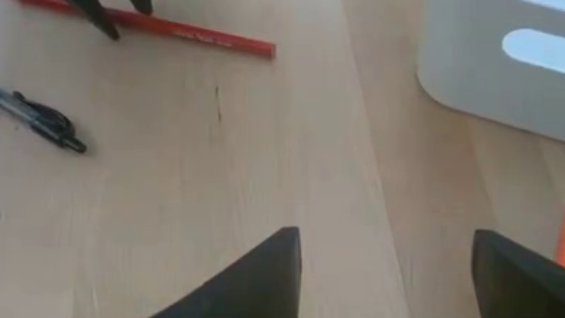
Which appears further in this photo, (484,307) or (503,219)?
(503,219)

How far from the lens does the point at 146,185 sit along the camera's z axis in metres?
0.229

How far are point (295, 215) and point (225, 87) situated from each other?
8.3 centimetres

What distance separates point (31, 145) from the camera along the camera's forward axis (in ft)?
0.812

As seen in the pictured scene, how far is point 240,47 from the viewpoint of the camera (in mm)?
262

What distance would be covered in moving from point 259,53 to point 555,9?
5.98 inches

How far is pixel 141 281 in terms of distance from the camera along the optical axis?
0.206m

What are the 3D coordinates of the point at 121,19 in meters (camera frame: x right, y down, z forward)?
(-0.090, -0.079, 0.281)

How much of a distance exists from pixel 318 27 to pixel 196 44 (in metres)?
0.069

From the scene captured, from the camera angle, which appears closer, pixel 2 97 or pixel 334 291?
pixel 334 291

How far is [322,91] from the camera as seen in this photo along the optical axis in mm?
244

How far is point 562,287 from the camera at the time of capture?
0.071 metres

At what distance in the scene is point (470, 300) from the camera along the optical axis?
184 mm

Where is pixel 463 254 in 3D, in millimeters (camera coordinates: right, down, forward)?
(79, 42, 193)

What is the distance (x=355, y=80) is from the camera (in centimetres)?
24.5

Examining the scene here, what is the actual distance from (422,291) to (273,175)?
87 millimetres

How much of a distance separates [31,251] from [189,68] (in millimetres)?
117

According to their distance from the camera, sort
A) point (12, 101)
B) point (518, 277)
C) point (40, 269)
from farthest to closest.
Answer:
point (12, 101)
point (40, 269)
point (518, 277)

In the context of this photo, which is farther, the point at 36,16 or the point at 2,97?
the point at 36,16

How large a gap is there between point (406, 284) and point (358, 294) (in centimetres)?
2.1

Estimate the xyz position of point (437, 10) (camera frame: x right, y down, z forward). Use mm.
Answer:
(63, -60, 184)

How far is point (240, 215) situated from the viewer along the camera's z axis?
216 millimetres

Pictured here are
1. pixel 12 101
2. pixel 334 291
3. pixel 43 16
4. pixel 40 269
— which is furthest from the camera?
pixel 43 16
